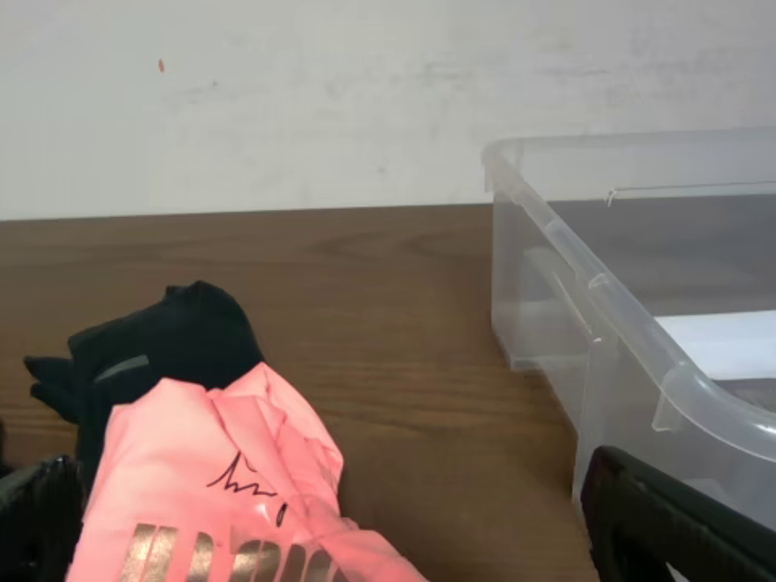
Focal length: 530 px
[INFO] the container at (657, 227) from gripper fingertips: 39.3 centimetres.
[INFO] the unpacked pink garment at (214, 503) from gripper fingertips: 15.2 centimetres.
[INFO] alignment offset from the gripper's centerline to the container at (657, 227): 25.0 centimetres to the right; 5.5 centimetres down.
